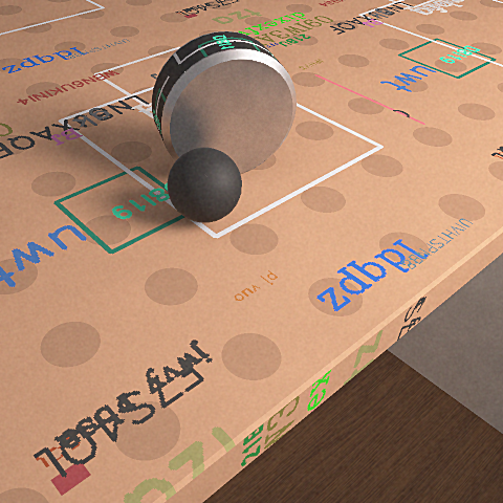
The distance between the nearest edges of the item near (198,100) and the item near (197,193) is 0.3 inches.
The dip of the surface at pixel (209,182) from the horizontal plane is 52 deg.
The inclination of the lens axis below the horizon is 41 deg.
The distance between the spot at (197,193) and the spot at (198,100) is 2.3 inches.
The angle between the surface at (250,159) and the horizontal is 90 deg.
